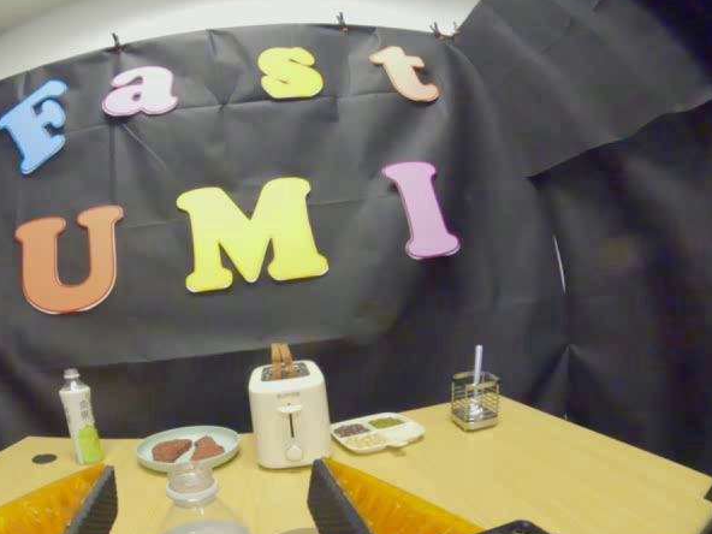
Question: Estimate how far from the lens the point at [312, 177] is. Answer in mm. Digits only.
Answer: 970

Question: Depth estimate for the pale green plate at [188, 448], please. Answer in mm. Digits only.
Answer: 589

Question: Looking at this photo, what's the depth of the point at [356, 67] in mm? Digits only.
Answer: 1114

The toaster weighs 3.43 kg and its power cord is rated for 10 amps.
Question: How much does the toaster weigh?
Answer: 3.43 kg

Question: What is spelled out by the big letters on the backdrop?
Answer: Fast UMI

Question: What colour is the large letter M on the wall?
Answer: Yellow

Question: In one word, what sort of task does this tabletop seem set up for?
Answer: Cooking

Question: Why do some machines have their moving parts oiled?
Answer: Oil reduces friction, so the parts move smoothly and wear out more slowly.

